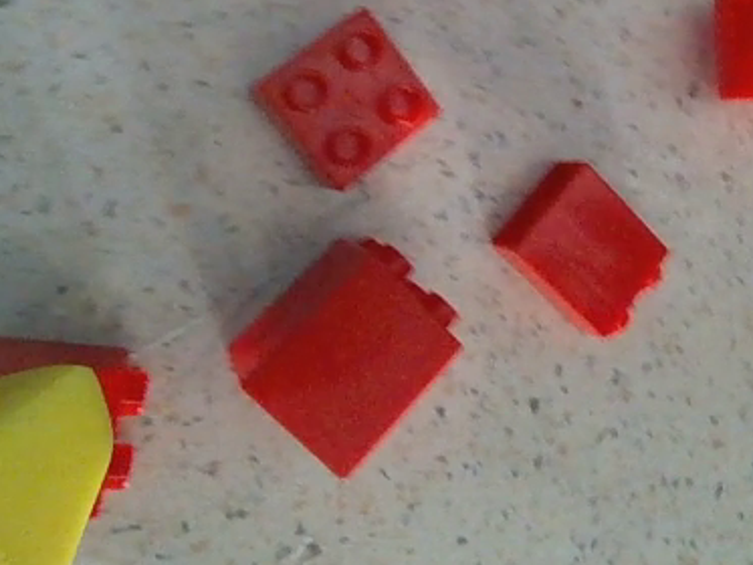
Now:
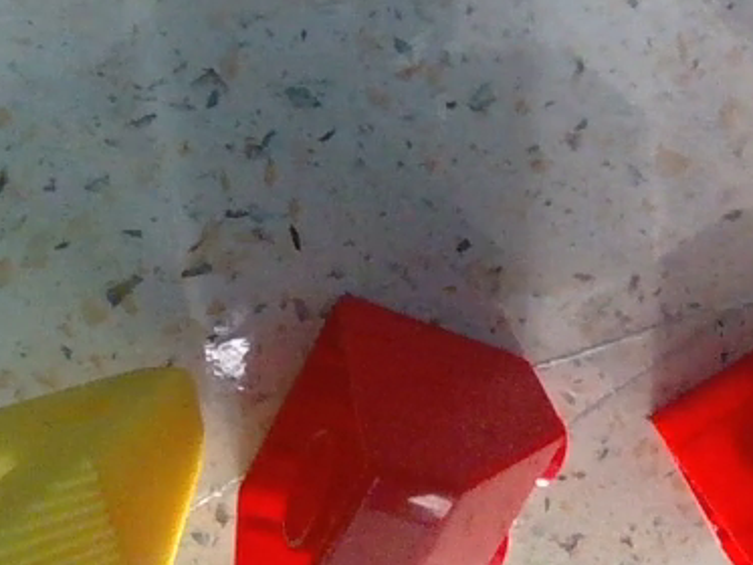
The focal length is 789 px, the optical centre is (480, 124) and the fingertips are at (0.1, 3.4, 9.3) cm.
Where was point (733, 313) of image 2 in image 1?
[262, 288]
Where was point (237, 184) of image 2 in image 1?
out of view
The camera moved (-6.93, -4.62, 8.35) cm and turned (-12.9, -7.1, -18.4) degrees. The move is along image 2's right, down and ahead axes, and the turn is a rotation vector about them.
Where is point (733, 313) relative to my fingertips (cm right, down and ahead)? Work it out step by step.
Match in image 1: (262, 288)
Lens distortion: small
With the camera's turn undone = (262, 288) rotated by (12.9, 7.1, 18.4) degrees = (354, 50)
Parallax in x = 354 - 733 = -379 px
Pixels from centre = 354 - 480 = -126 px
Depth = (focal length * move right - pixels from centre * move ahead) / parallax = (789 * (-6.93) - (-126) * 8.35) / (-379) = (-5467.77 - (-1052.1)) / (-379) = -4415.67 / (-379) = 11.7 cm
Right of the camera = (x - centre x) * depth / focal length = (733 - 480) * 11.7 / 789 = 3.8 cm
Down from the camera = (y - centre y) * depth / focal length = (313 - 124) * 11.7 / 789 = 2.8 cm
From the fingertips = (right, down, depth) - fingertips = (3.8, 2.8, 11.7) - (0.1, 3.4, 9.3) = (3.7, -0.6, 2.4) cm
Is that point where the fingertips would close? no
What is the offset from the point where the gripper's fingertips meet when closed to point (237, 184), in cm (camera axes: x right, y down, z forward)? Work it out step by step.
Match in image 1: out of view, so can't triangulate
Depth by eye ≈ 9.1 cm
Right of the camera = (x - centre x) * depth / focal length = (237 - 480) * 9.1 / 789 = -2.8 cm
Down from the camera = (y - centre y) * depth / focal length = (184 - 124) * 9.1 / 789 = 0.7 cm
From the fingertips = (right, down, depth) - fingertips = (-2.8, 0.7, 9.1) - (0.1, 3.4, 9.3) = (-2.9, -2.7, -0.2) cm
Is that point where the fingertips would close? no
